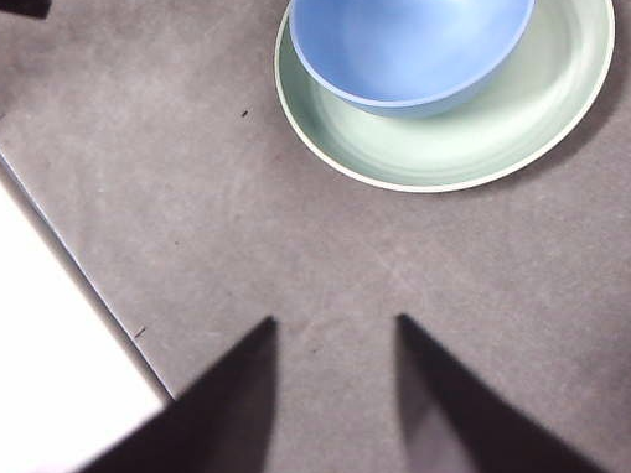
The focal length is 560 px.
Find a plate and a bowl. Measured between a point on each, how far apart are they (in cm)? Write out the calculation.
Plate: at (467, 146), depth ≈ 33.1 cm
Bowl: at (413, 0), depth ≈ 36.4 cm
Difference across the image ≈ 10.2 cm
Depth difference = 36.4 - 33.1 = 3.3 cm
Straight-line distance = sqrt(difference across the image^2 + depth difference^2) = sqrt(10.2^2 + 3.3^2) = 10.7 cm
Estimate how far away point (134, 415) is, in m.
0.338
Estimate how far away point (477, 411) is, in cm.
8.1
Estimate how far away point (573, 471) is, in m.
0.068
